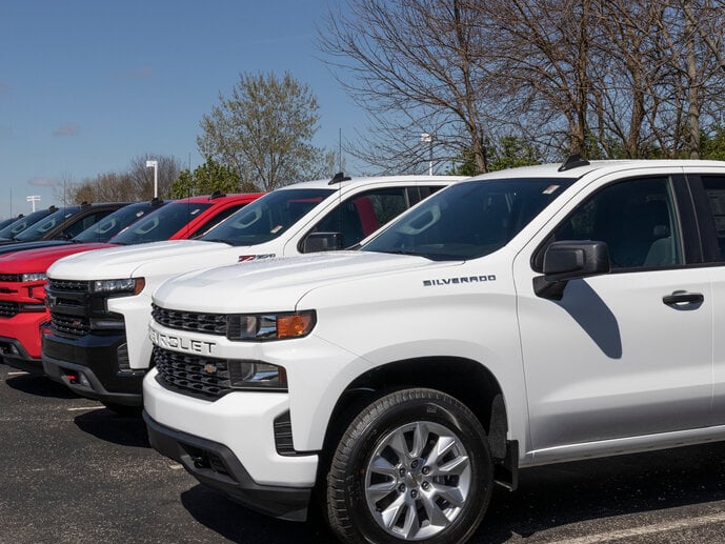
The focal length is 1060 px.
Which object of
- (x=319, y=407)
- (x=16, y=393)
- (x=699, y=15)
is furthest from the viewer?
(x=699, y=15)

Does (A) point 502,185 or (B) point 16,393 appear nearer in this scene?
(A) point 502,185

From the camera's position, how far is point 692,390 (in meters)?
5.54

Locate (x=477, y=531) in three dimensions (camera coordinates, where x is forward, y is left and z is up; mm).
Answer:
(5515, -603, -1366)

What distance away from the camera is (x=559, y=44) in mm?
14899

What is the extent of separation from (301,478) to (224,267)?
1510mm

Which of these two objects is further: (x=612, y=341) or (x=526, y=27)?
(x=526, y=27)

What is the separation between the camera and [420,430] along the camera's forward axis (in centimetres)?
490

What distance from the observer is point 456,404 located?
16.3 ft

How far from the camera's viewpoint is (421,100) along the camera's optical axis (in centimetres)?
1746

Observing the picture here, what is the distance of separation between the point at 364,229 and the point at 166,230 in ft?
8.44

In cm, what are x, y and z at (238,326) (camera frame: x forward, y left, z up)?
(485, 57, -25)

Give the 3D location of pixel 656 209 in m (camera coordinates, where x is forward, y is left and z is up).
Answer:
(5.74, -1.60, 0.34)

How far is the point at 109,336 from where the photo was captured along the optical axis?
7.48 metres

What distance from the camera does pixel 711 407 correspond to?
5.62 meters

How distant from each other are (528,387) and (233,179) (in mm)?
30111

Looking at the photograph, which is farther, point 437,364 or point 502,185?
point 502,185

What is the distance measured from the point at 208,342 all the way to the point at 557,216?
1.87 m

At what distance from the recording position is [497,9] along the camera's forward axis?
598 inches

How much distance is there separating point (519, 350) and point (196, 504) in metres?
2.20

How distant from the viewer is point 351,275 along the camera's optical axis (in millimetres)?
4980

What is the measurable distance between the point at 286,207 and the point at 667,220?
3929 millimetres

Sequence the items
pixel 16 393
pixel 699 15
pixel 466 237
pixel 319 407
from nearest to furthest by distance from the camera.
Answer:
pixel 319 407
pixel 466 237
pixel 16 393
pixel 699 15
